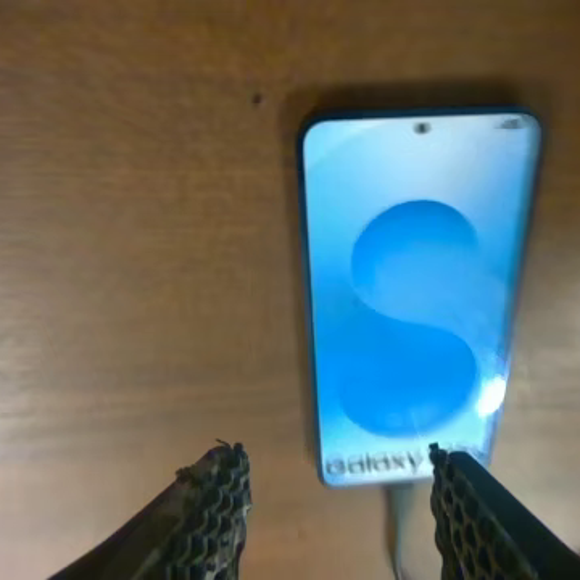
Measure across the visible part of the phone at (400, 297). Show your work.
Physical span ≈ 7.5 cm
Edge pixels: (307, 301), (517, 292)
Span in the image = √((517 − 307)² + (301 − 292)²) = 210 px
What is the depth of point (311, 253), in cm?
17.1
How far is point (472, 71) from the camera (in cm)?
15.6
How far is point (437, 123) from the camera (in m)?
0.153
